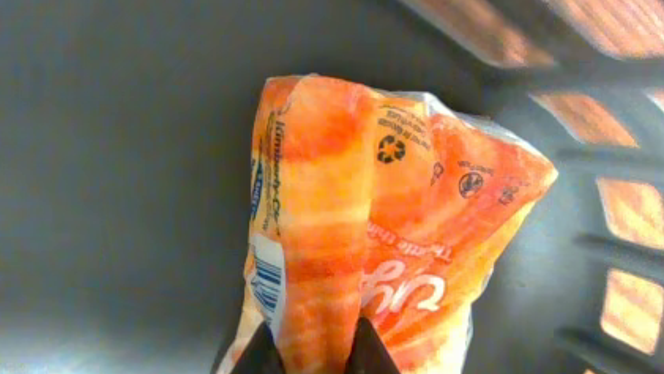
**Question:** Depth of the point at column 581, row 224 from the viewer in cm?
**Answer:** The distance from the camera to the point at column 581, row 224 comes out to 11.4 cm.

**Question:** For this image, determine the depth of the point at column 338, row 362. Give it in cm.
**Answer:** The point at column 338, row 362 is at a depth of 7.4 cm.

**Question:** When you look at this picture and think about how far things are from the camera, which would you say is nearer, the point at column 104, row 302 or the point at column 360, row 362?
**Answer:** For the point at column 104, row 302 versus the point at column 360, row 362, closer to the camera is the point at column 360, row 362.

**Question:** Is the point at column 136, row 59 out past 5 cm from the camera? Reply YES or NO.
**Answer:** YES

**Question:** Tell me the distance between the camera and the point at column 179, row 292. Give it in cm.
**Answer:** Seen from the camera, the point at column 179, row 292 lies at a depth of 9.7 cm.

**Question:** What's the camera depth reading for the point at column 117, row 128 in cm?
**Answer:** The point at column 117, row 128 appears at a camera distance of 8.4 cm.

